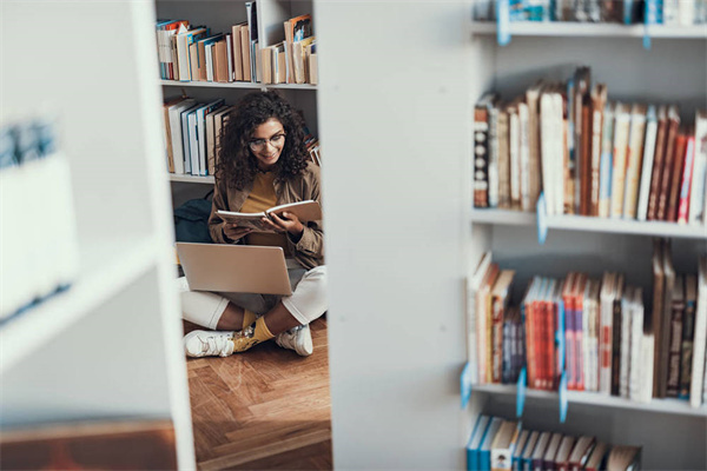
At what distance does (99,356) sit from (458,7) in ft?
3.55

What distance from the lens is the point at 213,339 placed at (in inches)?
128

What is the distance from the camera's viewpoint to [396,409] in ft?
7.06

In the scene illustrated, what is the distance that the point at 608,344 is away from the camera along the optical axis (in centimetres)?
193

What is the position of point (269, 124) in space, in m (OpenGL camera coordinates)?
(-0.33, 0.43, -3.29)

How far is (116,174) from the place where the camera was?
1015mm

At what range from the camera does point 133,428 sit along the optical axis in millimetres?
1107

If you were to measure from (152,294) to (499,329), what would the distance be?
113 centimetres

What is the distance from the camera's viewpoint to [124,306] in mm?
1063

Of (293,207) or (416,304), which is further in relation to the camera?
(293,207)

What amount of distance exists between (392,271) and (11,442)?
1066 mm

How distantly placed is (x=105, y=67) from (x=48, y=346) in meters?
0.38

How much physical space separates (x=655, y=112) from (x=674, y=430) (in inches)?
33.6

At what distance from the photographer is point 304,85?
3.56 metres

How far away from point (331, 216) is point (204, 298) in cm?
152

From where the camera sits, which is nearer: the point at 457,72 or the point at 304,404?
the point at 457,72

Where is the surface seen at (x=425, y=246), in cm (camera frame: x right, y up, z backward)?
(17, -3, -196)

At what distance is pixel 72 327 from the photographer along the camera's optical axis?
108 cm

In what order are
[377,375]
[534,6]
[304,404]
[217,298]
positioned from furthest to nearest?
[217,298], [304,404], [377,375], [534,6]

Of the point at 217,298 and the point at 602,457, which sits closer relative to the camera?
the point at 602,457

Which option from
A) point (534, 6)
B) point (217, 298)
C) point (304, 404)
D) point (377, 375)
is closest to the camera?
point (534, 6)

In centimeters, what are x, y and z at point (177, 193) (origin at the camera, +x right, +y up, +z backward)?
(-90, 21, -429)

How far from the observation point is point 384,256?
201 centimetres
